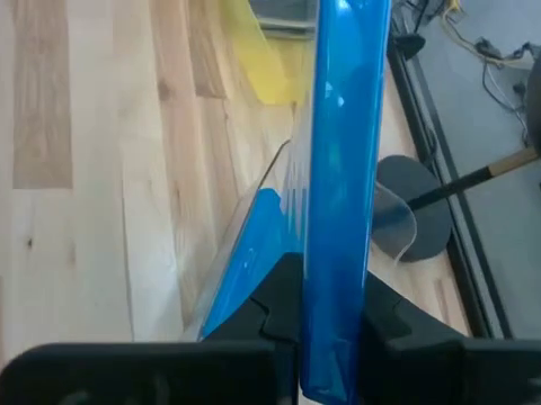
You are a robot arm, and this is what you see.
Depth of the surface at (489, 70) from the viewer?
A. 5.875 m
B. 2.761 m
B. 2.761 m

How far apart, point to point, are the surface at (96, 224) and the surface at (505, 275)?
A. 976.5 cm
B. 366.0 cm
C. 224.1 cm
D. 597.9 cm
C. 224.1 cm

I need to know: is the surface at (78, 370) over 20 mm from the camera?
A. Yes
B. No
A. Yes

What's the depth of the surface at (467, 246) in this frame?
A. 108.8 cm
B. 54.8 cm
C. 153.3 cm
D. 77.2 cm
B. 54.8 cm

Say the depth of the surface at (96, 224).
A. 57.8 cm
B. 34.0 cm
B. 34.0 cm

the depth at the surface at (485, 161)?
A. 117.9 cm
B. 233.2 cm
B. 233.2 cm

